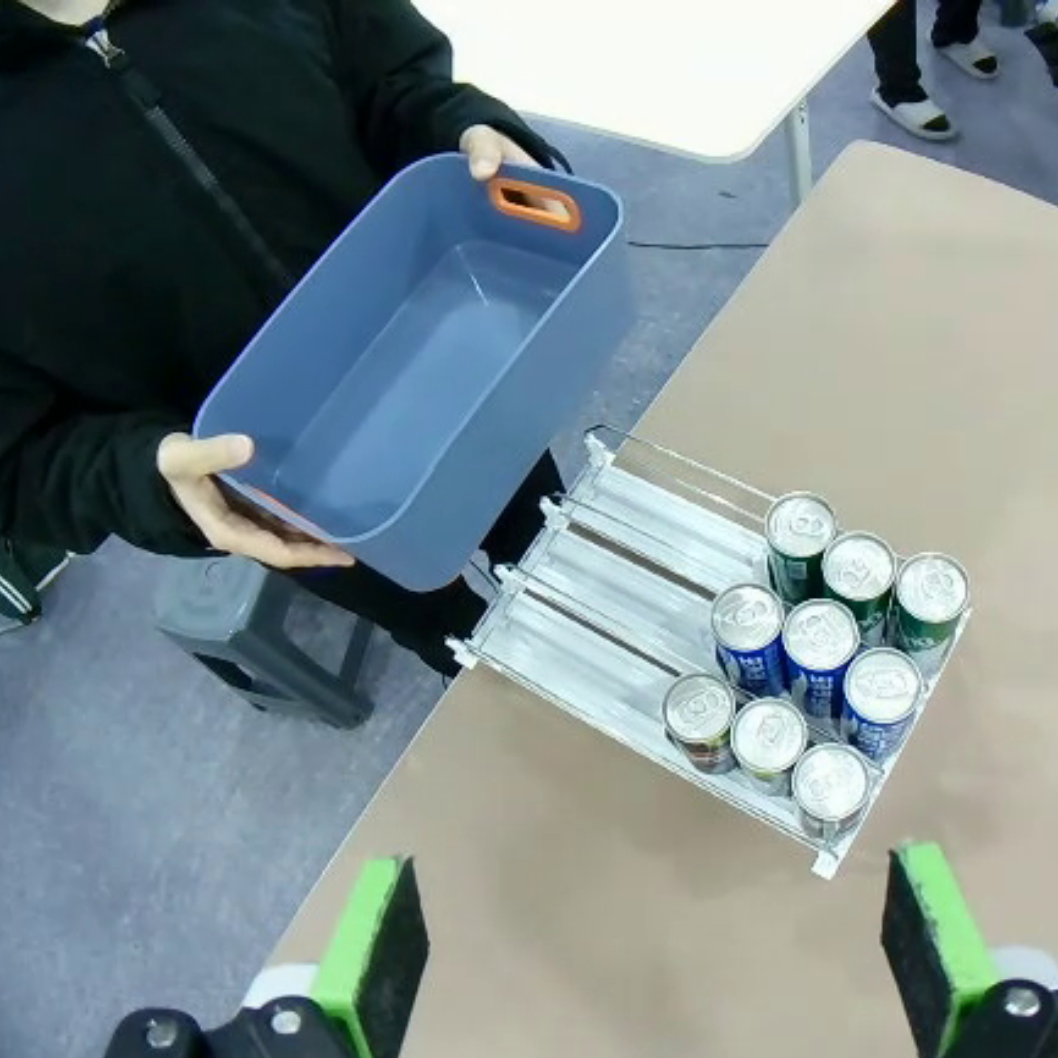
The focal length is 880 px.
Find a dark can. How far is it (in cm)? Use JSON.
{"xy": [746, 612], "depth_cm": 60.2}
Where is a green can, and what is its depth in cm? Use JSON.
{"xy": [856, 563], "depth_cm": 59.9}
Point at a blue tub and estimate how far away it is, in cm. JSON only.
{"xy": [411, 379], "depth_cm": 61.4}
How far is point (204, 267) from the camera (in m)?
0.554
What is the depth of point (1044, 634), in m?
0.695
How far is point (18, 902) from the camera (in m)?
1.710
